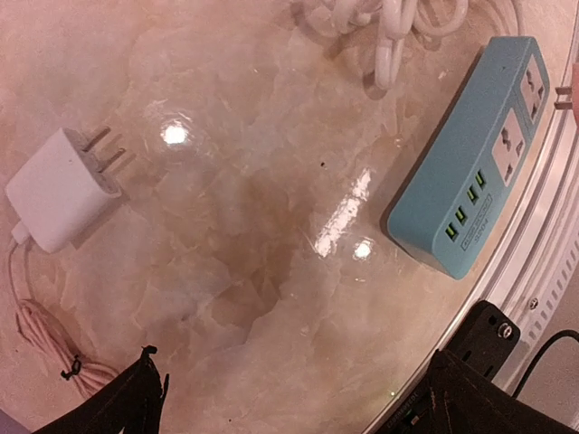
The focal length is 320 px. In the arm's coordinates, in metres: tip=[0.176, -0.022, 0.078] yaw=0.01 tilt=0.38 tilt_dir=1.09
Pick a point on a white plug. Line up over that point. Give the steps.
White plug: at (61, 189)
Where the gripper would land: (267, 298)
Offset right in the image ≈ -0.091 m
Offset up in the image ≈ 0.063 m
Image right, in the arm's axes = (cos(yaw), sin(yaw)) = (cos(0.01), sin(0.01)) = (1.000, 0.010)
Image up, in the arm's axes = (-sin(yaw), cos(yaw)) = (-0.010, 1.000)
Move = offset right × image right + offset up × image up = -0.091 × (1.000, 0.010) + 0.063 × (-0.010, 1.000) = (-0.092, 0.062) m
Target = tip + move = (0.176, -0.022) + (-0.092, 0.062) = (0.084, 0.040) m
Length of the move = √((-0.092)² + 0.062²) = 0.111 m
Lined up already (within 0.02 m)? 0.111 ≥ 0.02, so no
